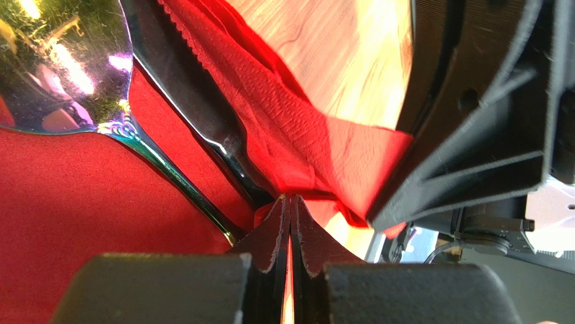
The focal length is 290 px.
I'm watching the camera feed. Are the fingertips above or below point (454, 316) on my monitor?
above
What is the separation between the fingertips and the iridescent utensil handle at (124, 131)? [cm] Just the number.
8.5
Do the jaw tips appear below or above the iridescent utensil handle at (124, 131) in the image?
below
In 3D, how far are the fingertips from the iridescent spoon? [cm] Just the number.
10.6
